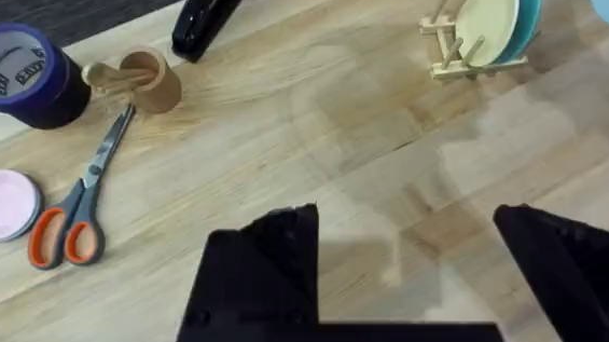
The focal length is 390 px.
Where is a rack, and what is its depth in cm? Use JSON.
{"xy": [450, 46], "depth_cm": 52.0}
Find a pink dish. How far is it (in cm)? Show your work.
Position in the image: (2, 203)
Endpoints: (10, 169), (10, 240)
Span in the image = 240 − 169 = 71 px
True span ≈ 8.0 cm
Depth = focal length × true span ÷ span in the image = 390 × 8.0 ÷ 71 = 43.9 cm
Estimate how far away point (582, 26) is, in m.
0.544
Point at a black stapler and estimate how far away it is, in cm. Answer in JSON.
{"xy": [209, 13], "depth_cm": 49.4}
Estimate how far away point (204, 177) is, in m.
0.470
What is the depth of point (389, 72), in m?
0.514
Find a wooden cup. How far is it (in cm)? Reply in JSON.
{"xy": [149, 84], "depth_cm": 43.5}
